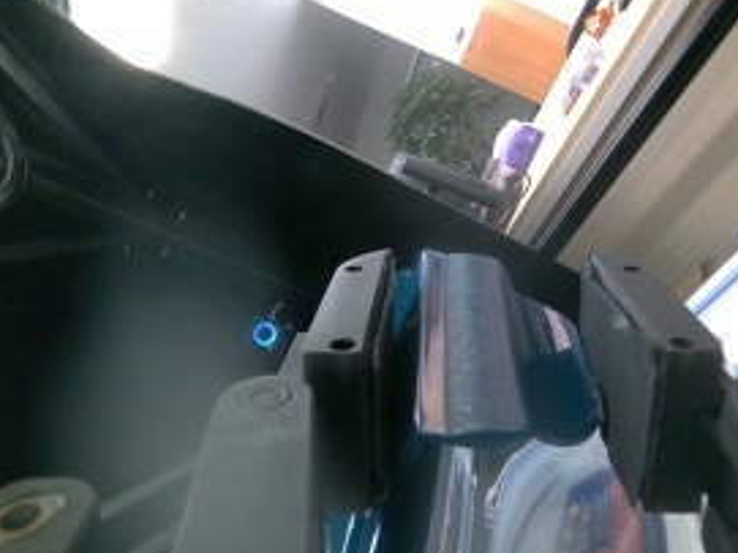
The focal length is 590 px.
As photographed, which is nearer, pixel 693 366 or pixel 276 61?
pixel 693 366

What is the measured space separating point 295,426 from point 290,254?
1.387m

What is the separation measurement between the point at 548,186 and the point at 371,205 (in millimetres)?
432

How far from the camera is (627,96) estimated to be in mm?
1179

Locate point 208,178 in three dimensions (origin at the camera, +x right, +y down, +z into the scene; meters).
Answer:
(-0.360, -0.224, 1.396)

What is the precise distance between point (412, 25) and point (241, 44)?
1.054m

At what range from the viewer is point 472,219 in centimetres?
121.5

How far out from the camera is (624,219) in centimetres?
144.1

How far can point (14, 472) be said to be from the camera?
3.982 feet

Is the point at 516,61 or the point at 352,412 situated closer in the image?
the point at 352,412

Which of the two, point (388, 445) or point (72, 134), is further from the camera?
point (72, 134)

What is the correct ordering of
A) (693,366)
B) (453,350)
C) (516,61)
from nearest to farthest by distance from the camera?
(693,366)
(453,350)
(516,61)

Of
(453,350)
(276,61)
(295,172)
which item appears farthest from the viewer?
(276,61)

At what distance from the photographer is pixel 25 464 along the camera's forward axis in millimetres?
1225

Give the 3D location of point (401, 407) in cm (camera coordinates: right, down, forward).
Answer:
(0.5, 2.0, 9.0)

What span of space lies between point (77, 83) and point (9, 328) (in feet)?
1.781

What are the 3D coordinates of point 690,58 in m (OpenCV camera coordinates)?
(0.453, -0.308, 0.780)

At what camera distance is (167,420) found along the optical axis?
4.399ft

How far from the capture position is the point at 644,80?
3.755ft

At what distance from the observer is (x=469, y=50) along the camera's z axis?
3.301 metres

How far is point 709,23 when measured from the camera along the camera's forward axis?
74.0 cm

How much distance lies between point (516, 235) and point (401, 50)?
106.36 inches

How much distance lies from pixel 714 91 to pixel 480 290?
133.5cm
